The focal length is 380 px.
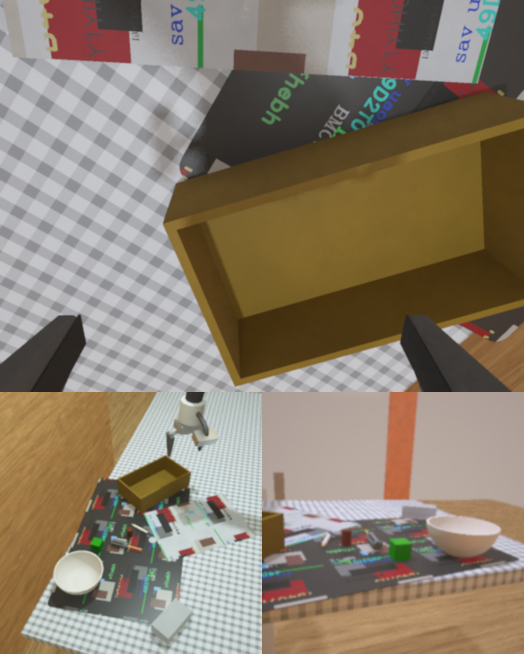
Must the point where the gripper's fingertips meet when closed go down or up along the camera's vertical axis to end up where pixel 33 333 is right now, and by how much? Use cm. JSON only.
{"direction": "down", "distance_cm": 7.0}

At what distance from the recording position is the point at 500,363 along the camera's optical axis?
0.64 meters

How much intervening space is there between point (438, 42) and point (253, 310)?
24.0cm

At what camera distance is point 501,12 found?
23.9 cm

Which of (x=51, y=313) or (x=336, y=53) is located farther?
(x=51, y=313)

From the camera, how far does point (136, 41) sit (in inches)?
8.91

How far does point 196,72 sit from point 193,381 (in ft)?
0.89

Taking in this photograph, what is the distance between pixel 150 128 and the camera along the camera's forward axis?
0.25 meters

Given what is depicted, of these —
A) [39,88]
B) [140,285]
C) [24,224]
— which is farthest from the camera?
[140,285]

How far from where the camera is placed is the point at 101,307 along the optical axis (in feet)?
0.99

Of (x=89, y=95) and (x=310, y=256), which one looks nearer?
(x=89, y=95)

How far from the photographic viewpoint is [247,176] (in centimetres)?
23.7

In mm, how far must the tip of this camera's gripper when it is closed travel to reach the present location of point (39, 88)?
207

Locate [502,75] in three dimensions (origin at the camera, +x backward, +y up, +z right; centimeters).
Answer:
(-25.5, 8.2, 16.4)

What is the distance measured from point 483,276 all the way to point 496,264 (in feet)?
0.06

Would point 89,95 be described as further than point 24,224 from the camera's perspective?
No

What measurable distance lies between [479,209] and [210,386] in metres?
0.28

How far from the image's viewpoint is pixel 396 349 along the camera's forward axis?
0.35 m

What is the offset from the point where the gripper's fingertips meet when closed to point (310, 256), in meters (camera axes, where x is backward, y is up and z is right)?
(-0.175, -0.005, 0.043)

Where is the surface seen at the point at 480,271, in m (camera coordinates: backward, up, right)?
(-0.287, -0.058, 0.167)

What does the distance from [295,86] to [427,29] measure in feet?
0.30

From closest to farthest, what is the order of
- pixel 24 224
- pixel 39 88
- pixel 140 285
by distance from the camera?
pixel 39 88 < pixel 24 224 < pixel 140 285

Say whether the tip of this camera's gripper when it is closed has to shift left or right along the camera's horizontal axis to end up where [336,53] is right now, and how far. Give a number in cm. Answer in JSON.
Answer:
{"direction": "right", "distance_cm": 5.3}

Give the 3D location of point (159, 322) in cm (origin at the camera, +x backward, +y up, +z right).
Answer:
(-31.2, -10.5, -8.5)

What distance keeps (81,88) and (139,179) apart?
0.07 meters

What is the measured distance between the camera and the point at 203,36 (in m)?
0.23

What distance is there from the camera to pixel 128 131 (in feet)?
0.82
